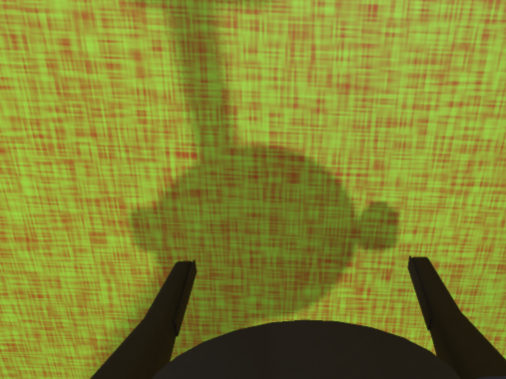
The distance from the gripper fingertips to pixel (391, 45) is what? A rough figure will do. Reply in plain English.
The straight-line distance between the gripper tips and pixel (391, 45) is 9cm.

